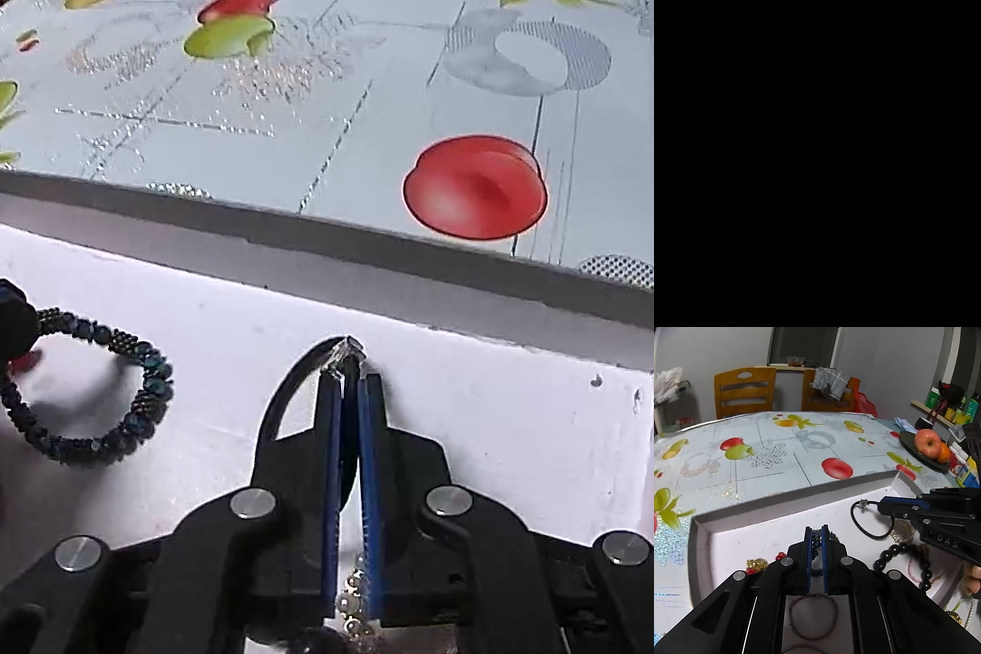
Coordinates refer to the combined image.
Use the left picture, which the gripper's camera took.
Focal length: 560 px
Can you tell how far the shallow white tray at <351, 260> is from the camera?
15.7 centimetres

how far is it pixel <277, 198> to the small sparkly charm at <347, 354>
8.0 centimetres

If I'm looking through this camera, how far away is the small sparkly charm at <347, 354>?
16.6 centimetres

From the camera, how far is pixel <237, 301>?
18.4 centimetres

